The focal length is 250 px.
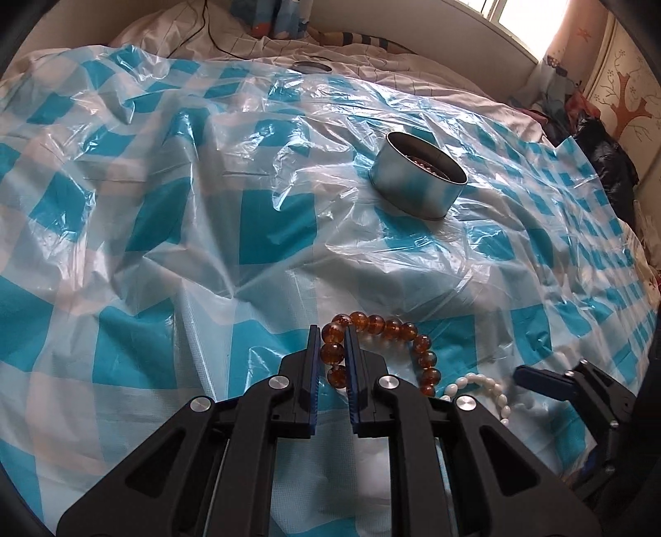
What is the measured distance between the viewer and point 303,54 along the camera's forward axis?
0.53 metres

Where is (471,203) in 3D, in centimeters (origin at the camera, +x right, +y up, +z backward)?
(17.6, 8.0, -27.2)

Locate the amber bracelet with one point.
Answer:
[388,326]

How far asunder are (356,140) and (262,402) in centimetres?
28.8

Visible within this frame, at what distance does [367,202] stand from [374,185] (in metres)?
0.04

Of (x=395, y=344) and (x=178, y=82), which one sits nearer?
(x=395, y=344)

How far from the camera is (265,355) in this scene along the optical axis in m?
0.12

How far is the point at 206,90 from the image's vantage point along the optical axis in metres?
0.33

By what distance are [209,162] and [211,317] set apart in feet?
0.42

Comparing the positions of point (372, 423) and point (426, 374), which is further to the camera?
point (426, 374)

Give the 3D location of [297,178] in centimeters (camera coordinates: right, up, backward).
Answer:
(-2.5, 7.4, -19.8)

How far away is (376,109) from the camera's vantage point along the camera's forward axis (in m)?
0.38

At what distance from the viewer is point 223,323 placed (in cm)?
13.2

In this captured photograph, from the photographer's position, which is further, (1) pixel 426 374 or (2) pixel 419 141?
(2) pixel 419 141

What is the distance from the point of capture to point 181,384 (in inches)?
4.04

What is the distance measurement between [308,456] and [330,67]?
732mm

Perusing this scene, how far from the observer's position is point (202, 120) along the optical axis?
0.645 feet

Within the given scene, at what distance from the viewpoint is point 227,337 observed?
124mm
